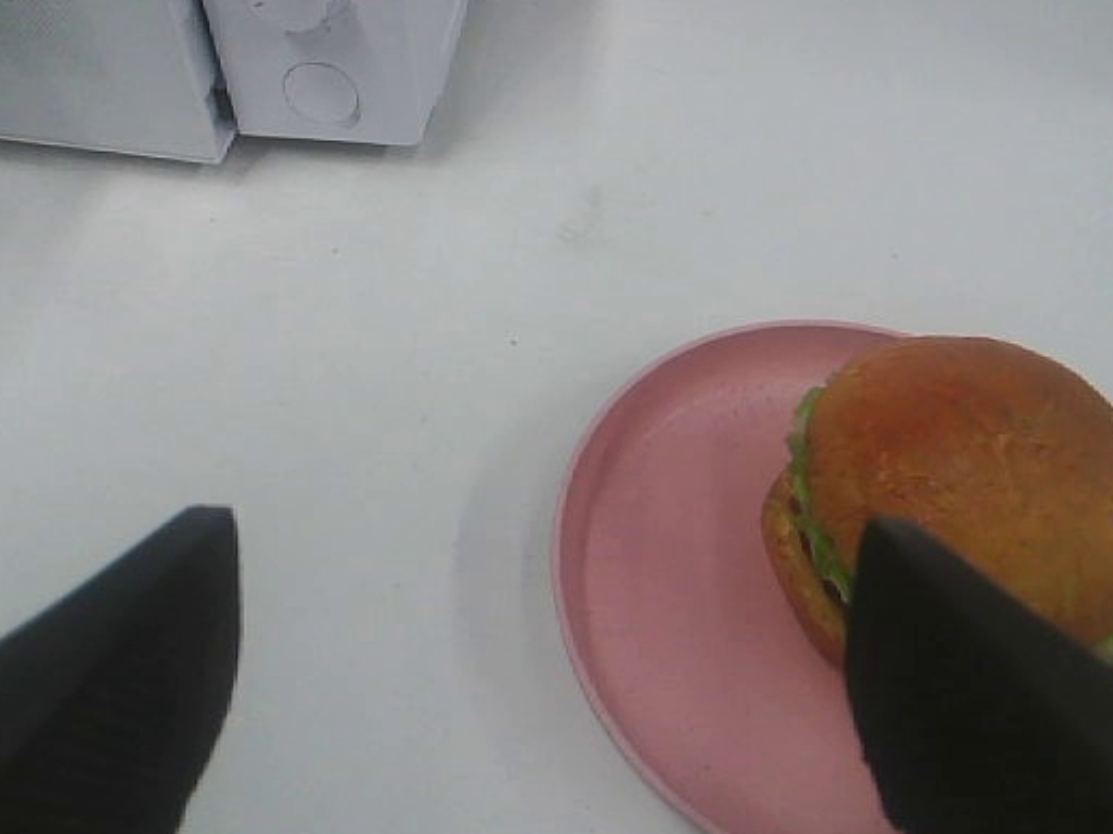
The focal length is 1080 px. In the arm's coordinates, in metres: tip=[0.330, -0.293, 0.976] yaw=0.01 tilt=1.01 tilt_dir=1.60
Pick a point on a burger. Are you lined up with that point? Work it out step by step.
Burger: at (971, 480)
Where the gripper would land if it went straight down: below the image
Gap right in the image ≈ 0.113 m
Gap up in the image ≈ 0.092 m
Image right, in the arm's axes = (cos(yaw), sin(yaw)) = (cos(0.01), sin(0.01)) = (1.000, 0.010)
Image up, in the arm's axes = (-sin(yaw), cos(yaw)) = (-0.010, 1.000)
Move = gap right · image right + gap up · image up = 0.113 · (1.000, 0.010) + 0.092 · (-0.010, 1.000) = (0.112, 0.093) m
Goal = tip + move = (0.330, -0.293) + (0.112, 0.093) = (0.442, -0.200) m
Distance to move = √(0.112² + 0.093²) = 0.146 m
Lined up (within 0.02 m)? 0.146 ≥ 0.02, so no
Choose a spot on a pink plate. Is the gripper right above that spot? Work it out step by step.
Pink plate: at (662, 610)
Where the gripper would land if it went straight down: below the image
Gap right in the image ≈ 0.036 m
Gap up in the image ≈ 0.092 m
Image right, in the arm's axes = (cos(yaw), sin(yaw)) = (cos(0.01), sin(0.01)) = (1.000, 0.010)
Image up, in the arm's axes = (-sin(yaw), cos(yaw)) = (-0.010, 1.000)
Move = gap right · image right + gap up · image up = 0.036 · (1.000, 0.010) + 0.092 · (-0.010, 1.000) = (0.035, 0.092) m
Goal = tip + move = (0.330, -0.293) + (0.035, 0.092) = (0.365, -0.201) m
Distance to move = √(0.035² + 0.092²) = 0.098 m
Lined up (within 0.02 m)? 0.098 ≥ 0.02, so no
